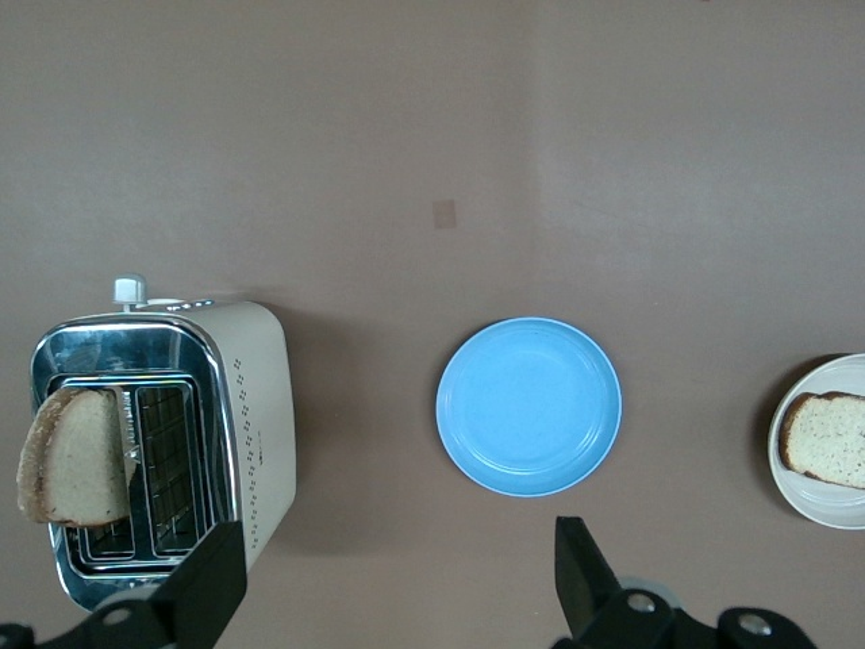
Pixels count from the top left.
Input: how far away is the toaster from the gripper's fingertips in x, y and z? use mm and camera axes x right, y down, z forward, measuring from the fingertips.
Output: -172, -28, 233
